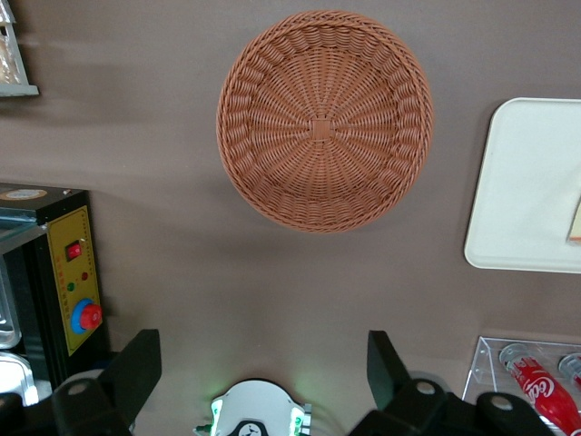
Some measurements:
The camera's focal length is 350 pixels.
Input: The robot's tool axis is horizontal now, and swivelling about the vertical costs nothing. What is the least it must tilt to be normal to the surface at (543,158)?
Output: approx. 89°
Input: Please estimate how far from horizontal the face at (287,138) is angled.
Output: approx. 1°
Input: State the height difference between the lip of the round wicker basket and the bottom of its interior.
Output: approx. 4.7cm
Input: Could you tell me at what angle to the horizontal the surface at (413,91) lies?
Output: approx. 65°
